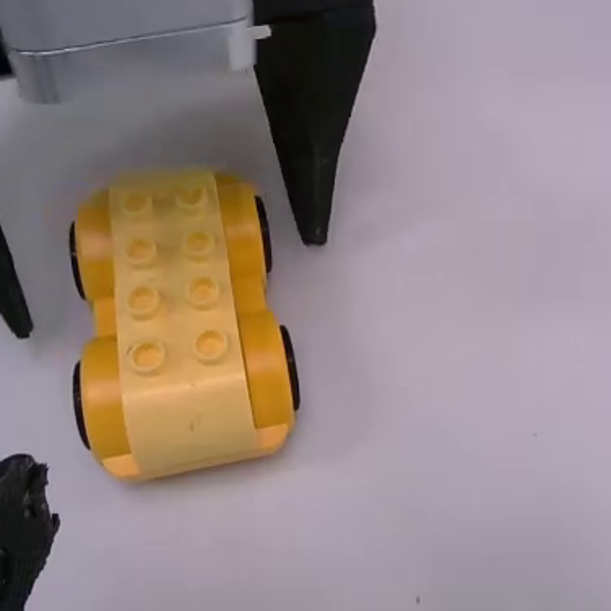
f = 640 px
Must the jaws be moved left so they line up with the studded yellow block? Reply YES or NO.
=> YES
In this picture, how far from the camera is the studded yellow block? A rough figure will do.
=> 164 millimetres
